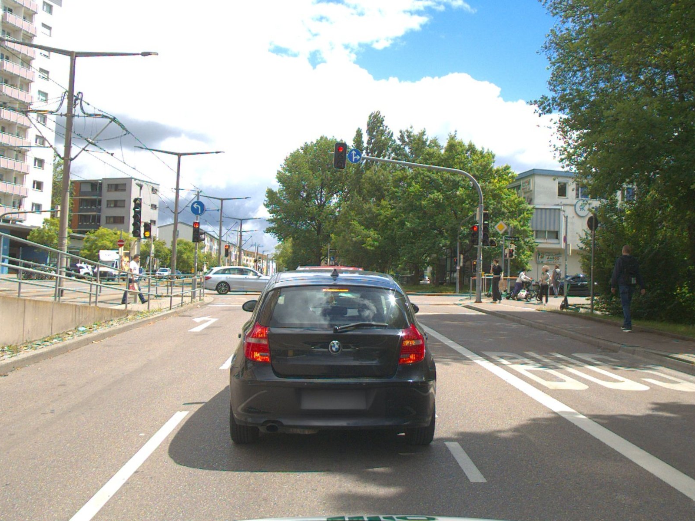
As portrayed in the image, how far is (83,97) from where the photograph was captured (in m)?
28.8

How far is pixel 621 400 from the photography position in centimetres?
818

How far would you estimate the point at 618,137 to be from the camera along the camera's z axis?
1417cm

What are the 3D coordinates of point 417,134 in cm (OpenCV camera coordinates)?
(715, -1229, 7162)

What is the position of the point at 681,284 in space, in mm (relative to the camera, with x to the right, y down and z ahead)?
(11267, 776, 23715)

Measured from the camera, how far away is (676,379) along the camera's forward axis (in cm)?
984

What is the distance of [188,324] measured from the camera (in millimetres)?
17272

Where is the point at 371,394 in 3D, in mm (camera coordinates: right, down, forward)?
(181, 951, 5237)

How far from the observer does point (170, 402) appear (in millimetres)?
7535

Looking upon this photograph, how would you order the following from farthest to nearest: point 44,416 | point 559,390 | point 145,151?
point 145,151 > point 559,390 > point 44,416

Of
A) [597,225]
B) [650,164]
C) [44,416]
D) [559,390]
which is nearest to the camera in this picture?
[44,416]

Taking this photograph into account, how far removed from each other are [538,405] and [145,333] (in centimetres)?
950

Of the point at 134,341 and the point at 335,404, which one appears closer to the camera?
the point at 335,404

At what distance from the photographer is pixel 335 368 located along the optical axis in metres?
5.15

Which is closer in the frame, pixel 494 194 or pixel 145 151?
pixel 145 151

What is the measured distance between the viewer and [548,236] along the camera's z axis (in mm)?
62436

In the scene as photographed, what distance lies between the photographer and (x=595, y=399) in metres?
8.17

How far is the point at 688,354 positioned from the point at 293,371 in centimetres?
856

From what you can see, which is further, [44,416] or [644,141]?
[644,141]

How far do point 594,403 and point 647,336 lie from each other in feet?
25.5

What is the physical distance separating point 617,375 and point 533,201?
181 ft

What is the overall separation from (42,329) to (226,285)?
80.9ft

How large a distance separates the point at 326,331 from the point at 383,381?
0.56m
